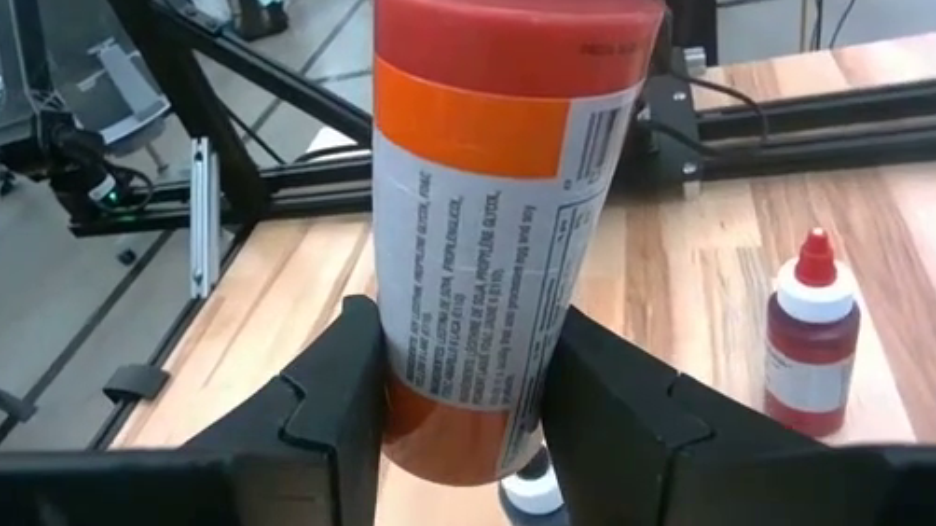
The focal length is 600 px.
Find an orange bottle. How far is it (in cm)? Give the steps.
Position in the image: (500, 213)
Edges: (373, 181), (610, 181)
Span in the image = 610 − 373 = 237 px
True span ≈ 2.9 cm
Depth = focal length × true span / span in the image = 600 × 2.9 / 237 = 7.3 cm
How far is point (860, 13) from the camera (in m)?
2.185
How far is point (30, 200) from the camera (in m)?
3.256
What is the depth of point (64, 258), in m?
2.581
